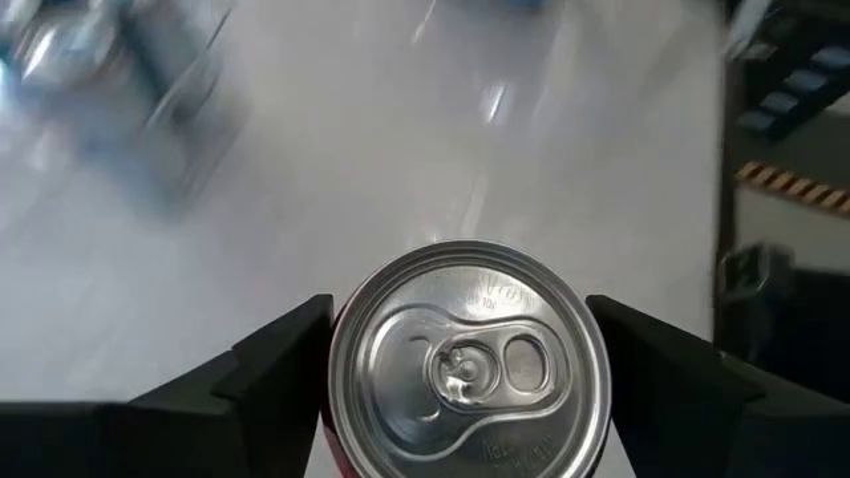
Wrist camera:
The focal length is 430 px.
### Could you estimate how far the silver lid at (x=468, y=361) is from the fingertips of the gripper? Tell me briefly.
The silver lid at (x=468, y=361) lies roughly 21mm from the fingertips.

